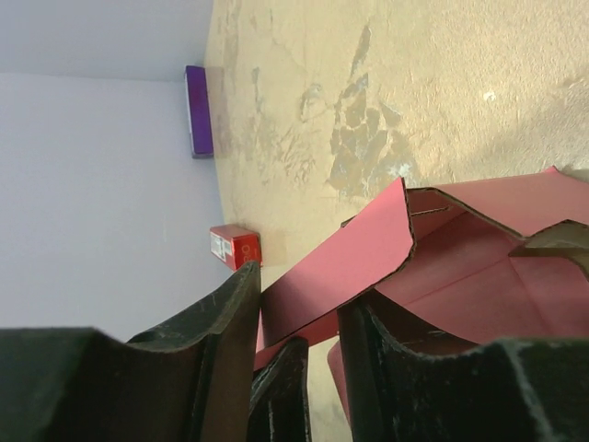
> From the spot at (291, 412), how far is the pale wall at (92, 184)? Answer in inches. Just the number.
27.0
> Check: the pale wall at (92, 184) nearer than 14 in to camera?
no
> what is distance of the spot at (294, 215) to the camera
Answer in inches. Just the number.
14.9
